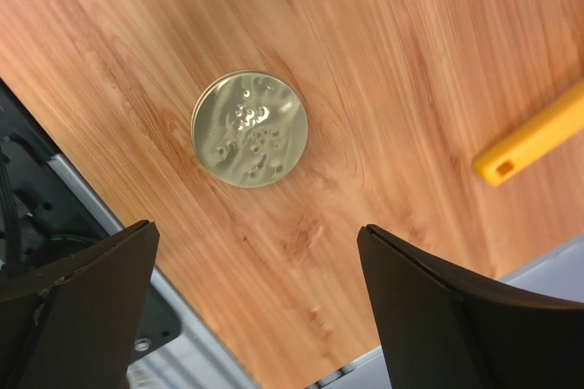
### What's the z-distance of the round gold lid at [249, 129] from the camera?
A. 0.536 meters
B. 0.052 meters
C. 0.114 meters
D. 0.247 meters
D

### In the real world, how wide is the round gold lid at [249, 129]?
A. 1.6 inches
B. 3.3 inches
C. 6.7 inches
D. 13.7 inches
B

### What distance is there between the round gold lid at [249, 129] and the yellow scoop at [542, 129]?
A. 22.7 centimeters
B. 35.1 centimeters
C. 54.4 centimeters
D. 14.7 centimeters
A

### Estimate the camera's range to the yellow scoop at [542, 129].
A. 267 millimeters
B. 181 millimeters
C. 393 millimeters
A

